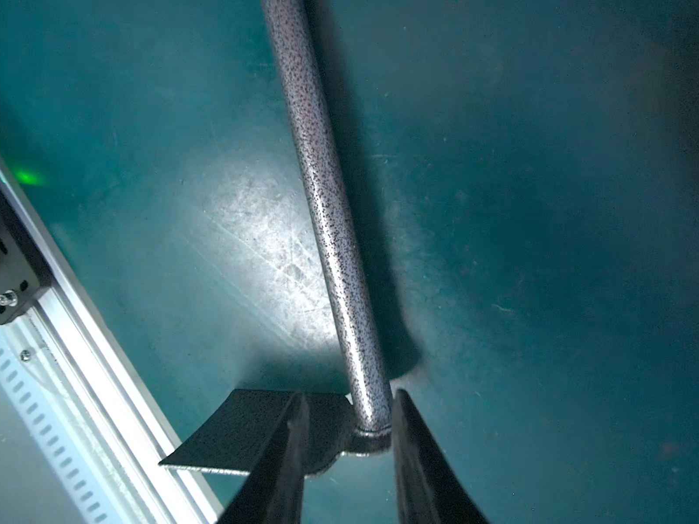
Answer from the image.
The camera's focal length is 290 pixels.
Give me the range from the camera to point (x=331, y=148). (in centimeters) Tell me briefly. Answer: Point (x=331, y=148) sits 15.7 centimeters from the camera.
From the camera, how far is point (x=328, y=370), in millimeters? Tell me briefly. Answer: The depth of point (x=328, y=370) is 198 millimeters.
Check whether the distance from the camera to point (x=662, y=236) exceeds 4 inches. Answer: Yes
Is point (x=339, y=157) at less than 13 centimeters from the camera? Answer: No
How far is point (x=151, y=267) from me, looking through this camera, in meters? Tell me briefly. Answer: In this image, the depth of point (x=151, y=267) is roughly 0.212 meters.
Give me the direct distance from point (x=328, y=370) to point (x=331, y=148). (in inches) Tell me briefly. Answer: Measured in 3D, the distance from point (x=328, y=370) to point (x=331, y=148) is 5.2 inches.
